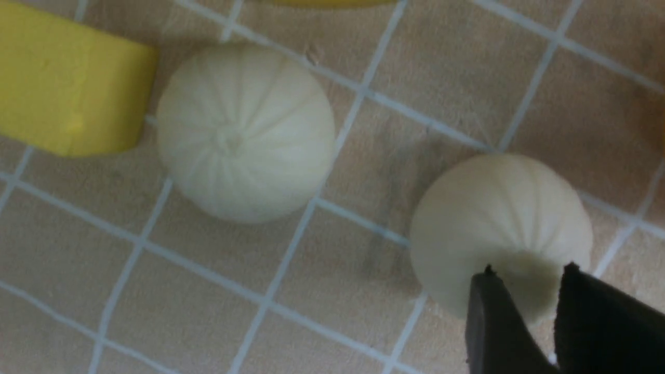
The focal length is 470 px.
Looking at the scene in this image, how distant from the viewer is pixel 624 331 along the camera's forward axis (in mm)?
86

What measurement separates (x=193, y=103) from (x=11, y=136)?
59mm

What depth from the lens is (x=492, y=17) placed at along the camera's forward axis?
14.9 centimetres

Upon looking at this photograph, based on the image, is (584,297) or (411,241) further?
(411,241)

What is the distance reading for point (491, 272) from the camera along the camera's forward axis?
0.130 meters

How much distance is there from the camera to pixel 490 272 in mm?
131

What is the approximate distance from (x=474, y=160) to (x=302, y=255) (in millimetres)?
67

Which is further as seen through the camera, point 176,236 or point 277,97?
point 176,236

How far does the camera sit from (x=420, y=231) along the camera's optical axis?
0.493 feet

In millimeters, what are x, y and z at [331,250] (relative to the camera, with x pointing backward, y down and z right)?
(-166, 19, -4)

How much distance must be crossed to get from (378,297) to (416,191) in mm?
40

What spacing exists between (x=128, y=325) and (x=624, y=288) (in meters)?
0.176

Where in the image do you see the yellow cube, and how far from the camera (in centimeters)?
(68,88), 13.6 centimeters

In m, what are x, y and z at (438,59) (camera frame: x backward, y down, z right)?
(-0.153, -0.044, 0.031)

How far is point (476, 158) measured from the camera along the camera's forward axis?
151 mm

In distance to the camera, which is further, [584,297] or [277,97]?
[277,97]

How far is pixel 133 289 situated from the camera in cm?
17.7

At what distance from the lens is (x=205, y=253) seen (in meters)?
0.172
